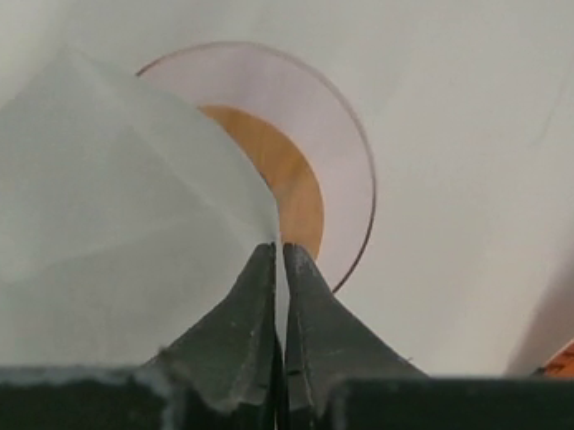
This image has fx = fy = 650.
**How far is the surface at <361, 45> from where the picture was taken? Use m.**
0.527 m

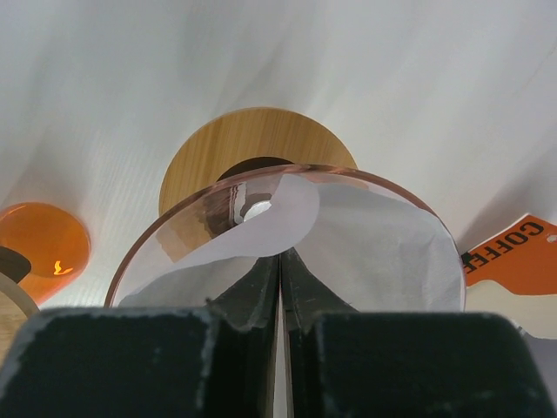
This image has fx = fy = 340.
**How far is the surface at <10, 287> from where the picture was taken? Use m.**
0.202 m

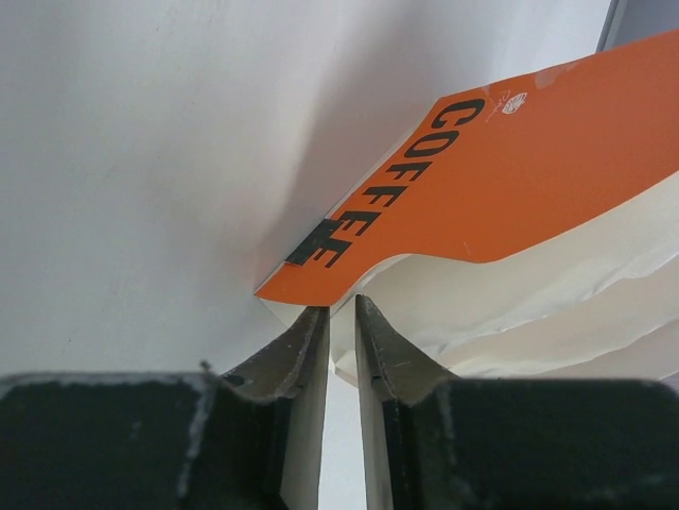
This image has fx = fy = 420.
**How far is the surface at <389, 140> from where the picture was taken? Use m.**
0.180 m

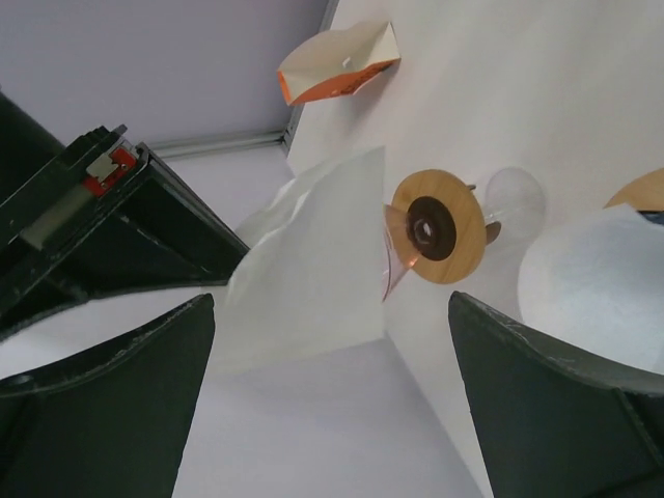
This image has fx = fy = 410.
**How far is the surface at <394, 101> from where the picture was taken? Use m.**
0.605 m

